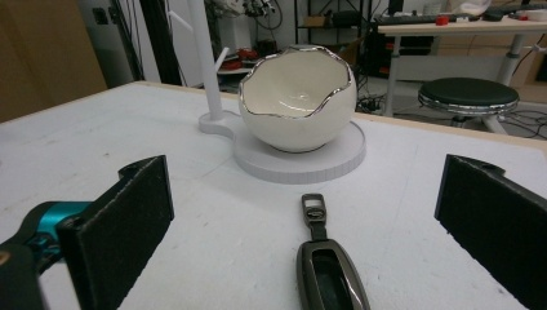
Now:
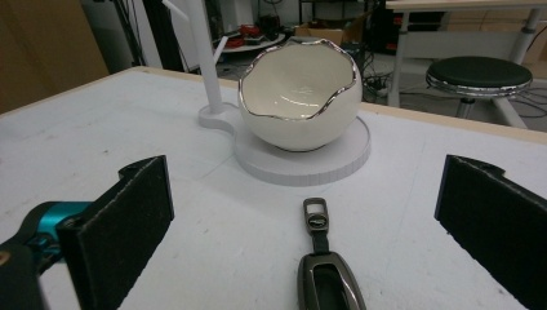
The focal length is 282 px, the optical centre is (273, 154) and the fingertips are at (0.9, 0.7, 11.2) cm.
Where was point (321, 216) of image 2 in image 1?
[318, 209]
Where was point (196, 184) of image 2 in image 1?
[196, 182]
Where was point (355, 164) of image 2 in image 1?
[351, 164]
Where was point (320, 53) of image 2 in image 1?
[316, 60]
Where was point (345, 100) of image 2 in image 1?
[340, 103]
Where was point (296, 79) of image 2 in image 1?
[293, 85]
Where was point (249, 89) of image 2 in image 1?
[249, 93]
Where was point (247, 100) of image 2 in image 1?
[246, 101]
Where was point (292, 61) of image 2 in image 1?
[290, 67]
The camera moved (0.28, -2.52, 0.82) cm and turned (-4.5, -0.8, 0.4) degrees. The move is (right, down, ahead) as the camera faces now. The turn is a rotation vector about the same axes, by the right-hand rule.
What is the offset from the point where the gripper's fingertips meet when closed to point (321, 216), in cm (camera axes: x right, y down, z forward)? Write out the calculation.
In image 1: (318, 209)
Lens distortion: small
With the camera's turn undone = (318, 209) rotated by (4.5, 0.8, -0.4) degrees = (322, 186)
Shift in y = 186 - 216 = -30 px
Pixels from centre = 186 - 154 = 32 px
Depth = (focal length * move down - pixels from centre * move ahead) / shift = (282 * (-2.52) - 32 * 0.82) / (-30) = (-710.64 - 26.24) / (-30) = -736.88 / (-30) = 24.6 cm
Right of the camera = (x - centre x) * depth / focal length = (321 - 273) * 24.6 / 282 = 4.2 cm
Down from the camera = (y - centre y) * depth / focal length = (216 - 154) * 24.6 / 282 = 5.4 cm
From the fingertips = (right, down, depth) - fingertips = (4.2, 5.4, 24.6) - (0.9, 0.7, 11.2) = (3.3, 4.7, 13.4) cm
Between the fingers? no
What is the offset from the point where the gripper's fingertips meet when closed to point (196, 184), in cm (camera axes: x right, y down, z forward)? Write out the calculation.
In image 1: (196, 182)
Lens distortion: small
With the camera's turn undone = (196, 182) rotated by (4.5, 0.8, -0.4) degrees = (201, 160)
Shift in y = 160 - 184 = -24 px
Pixels from centre = 160 - 154 = 6 px
Depth = (focal length * move down - pixels from centre * move ahead) / shift = (282 * (-2.52) - 6 * 0.82) / (-24) = (-710.64 - 4.92) / (-24) = -715.56 / (-24) = 29.8 cm
Right of the camera = (x - centre x) * depth / focal length = (196 - 273) * 29.8 / 282 = -8.1 cm
Down from the camera = (y - centre y) * depth / focal length = (184 - 154) * 29.8 / 282 = 3.2 cm
From the fingertips = (right, down, depth) - fingertips = (-8.1, 3.2, 29.8) - (0.9, 0.7, 11.2) = (-9.0, 2.5, 18.6) cm
Between the fingers? no
